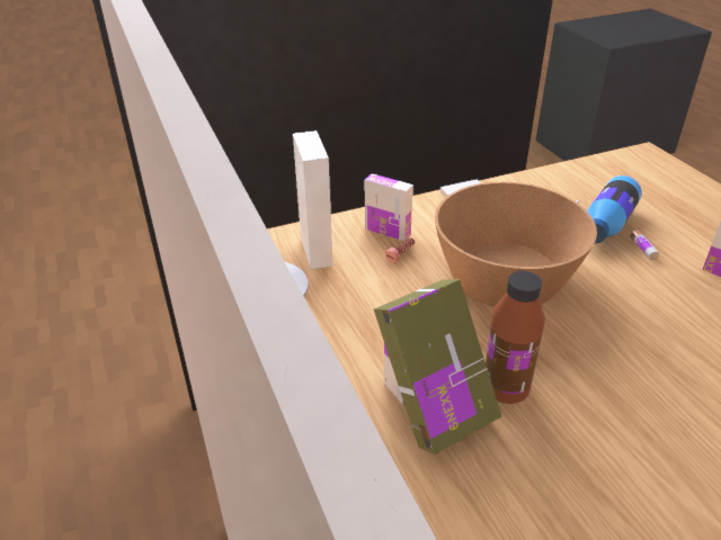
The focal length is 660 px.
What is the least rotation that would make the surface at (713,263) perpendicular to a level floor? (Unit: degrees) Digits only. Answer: 0
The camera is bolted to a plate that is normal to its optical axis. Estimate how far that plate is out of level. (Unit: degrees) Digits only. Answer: 53
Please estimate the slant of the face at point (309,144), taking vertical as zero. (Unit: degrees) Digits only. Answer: 90
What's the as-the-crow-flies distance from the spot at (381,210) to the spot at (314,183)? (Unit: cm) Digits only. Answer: 13.9
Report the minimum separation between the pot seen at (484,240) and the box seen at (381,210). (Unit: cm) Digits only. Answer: 5.0
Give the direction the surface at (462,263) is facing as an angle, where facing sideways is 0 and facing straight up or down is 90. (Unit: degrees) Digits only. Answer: 17
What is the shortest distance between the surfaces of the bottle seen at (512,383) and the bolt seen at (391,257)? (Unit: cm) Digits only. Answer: 20.8
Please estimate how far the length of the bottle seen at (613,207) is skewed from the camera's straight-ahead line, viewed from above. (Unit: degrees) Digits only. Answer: 35
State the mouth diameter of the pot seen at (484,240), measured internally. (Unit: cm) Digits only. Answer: 17.9
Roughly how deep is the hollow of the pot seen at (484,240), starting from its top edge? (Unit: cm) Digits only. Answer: 7.5
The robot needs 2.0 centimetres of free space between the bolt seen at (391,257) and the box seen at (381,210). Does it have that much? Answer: No.
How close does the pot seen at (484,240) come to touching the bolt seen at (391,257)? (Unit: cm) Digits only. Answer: 5.1
